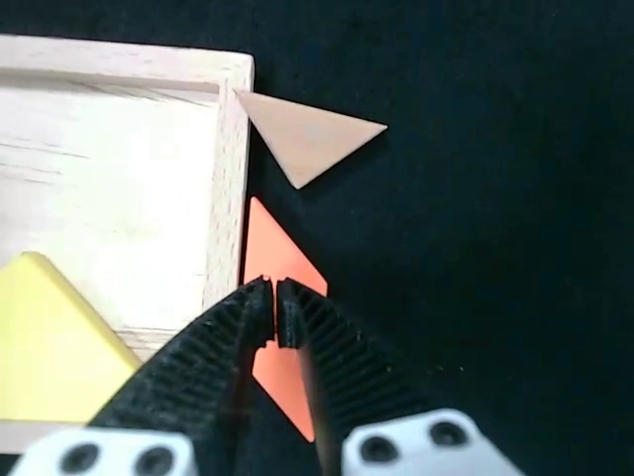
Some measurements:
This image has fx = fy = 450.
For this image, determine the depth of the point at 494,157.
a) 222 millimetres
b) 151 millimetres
b
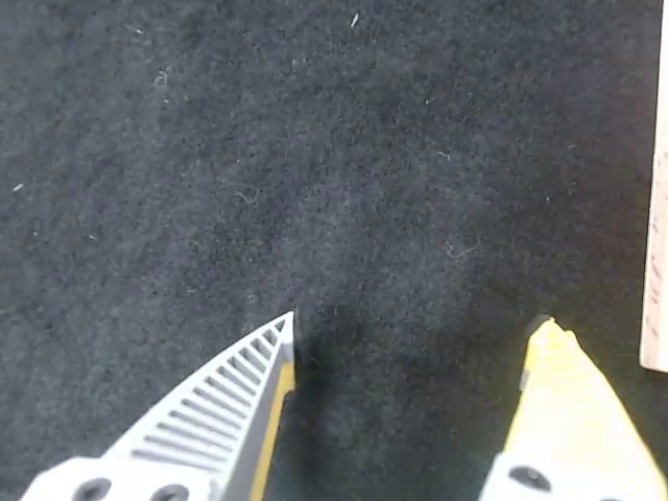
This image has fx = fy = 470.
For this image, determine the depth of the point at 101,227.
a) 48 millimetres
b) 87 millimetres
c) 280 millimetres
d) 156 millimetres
d
